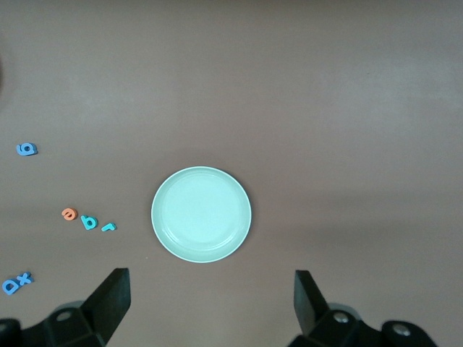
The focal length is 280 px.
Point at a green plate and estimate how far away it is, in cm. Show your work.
Location: (200, 215)
Edges: (151, 214), (251, 214)
Apparent span = 251 - 151 = 100 px
Real span ≈ 19.9 cm
Distance from the camera = focal length · real span / apparent span = 280 · 19.9 / 100 = 55.7 cm
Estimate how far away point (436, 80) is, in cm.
54.6
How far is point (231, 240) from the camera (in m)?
0.575
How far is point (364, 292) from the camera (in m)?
0.604
